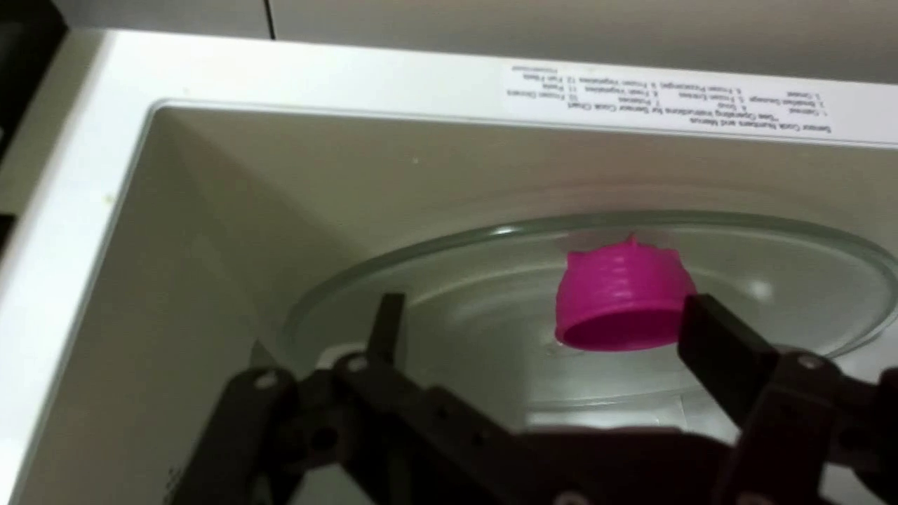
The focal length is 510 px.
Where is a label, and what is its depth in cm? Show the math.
Location: (578, 93)
Opposite edges: (503, 88), (828, 111)
Size in pixels = sqrt((828 - 503)^2 + (111 - 88)^2) = 326 px
Real size: about 12.2 cm
Distance from the camera = focal length * real size / size in pixels = 510 * 12.2 / 326 = 19.1 cm
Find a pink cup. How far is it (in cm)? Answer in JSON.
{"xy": [625, 288], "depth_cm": 19.3}
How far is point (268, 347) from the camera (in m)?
0.34
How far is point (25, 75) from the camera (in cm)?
16.2
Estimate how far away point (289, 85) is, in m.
0.18
